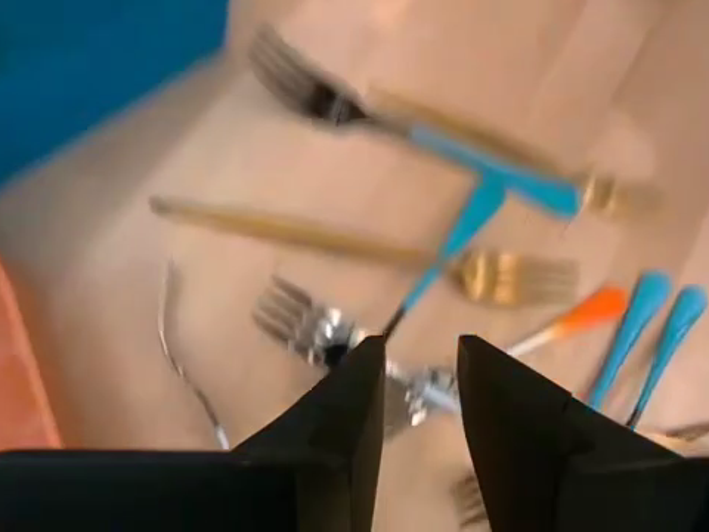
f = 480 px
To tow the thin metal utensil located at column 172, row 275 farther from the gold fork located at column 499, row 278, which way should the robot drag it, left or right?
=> left
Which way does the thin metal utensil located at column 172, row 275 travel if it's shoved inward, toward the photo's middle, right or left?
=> right
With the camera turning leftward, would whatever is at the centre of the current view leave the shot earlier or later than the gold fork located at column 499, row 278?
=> later
